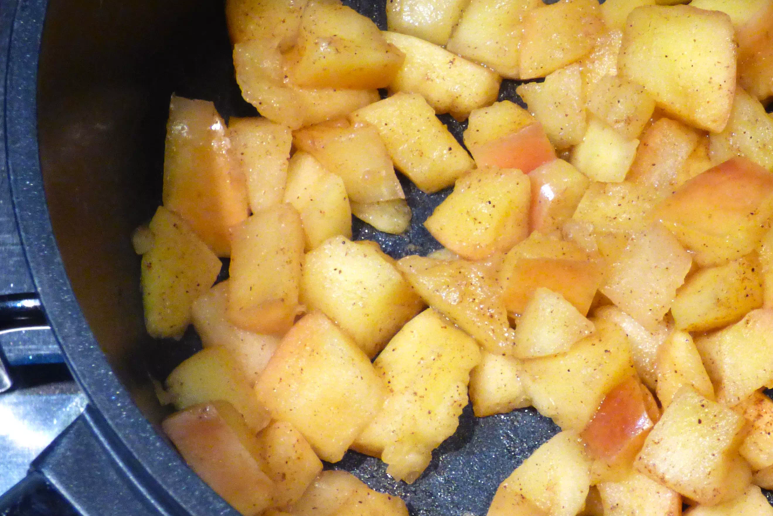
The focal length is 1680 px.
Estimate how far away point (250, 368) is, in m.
0.272
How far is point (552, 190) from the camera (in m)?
0.283
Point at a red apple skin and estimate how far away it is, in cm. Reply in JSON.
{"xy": [724, 210], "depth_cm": 27.1}
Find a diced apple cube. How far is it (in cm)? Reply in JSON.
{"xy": [419, 394], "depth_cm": 26.9}
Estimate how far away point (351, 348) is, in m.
0.269
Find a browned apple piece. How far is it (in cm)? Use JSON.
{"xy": [202, 173], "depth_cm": 27.8}
